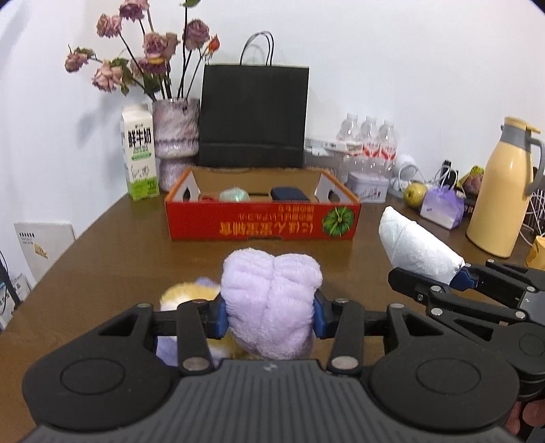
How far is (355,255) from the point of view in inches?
15.93

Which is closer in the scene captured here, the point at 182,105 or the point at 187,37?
the point at 187,37

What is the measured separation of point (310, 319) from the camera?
0.387ft

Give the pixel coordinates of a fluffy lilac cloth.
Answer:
(273, 286)

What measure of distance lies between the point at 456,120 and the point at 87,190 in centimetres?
133.2

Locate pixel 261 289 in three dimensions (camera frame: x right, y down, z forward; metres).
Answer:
(-0.005, 0.030, 0.121)

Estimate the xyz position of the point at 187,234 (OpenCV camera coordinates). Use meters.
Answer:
(-0.140, 0.012, 0.408)

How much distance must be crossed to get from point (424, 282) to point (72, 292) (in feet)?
1.328

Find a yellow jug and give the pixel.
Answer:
(501, 191)

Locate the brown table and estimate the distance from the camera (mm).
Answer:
[119, 245], 384 mm

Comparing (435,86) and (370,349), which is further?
(435,86)

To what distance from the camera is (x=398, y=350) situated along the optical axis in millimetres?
60

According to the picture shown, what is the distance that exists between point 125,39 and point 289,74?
522 mm

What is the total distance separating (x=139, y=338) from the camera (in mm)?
70

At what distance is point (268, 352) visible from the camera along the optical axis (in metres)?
0.119

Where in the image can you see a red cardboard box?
(262, 225)

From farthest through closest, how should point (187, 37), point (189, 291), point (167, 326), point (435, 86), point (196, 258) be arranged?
point (435, 86) > point (187, 37) > point (196, 258) > point (189, 291) > point (167, 326)

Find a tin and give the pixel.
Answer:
(368, 187)

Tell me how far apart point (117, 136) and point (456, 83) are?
1.157 metres

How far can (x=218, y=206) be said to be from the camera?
389 mm

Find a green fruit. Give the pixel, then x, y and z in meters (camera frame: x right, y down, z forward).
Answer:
[415,194], at (0.388, -0.087, 0.606)

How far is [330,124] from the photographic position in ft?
2.255

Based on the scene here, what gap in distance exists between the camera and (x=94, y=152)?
65.8 cm
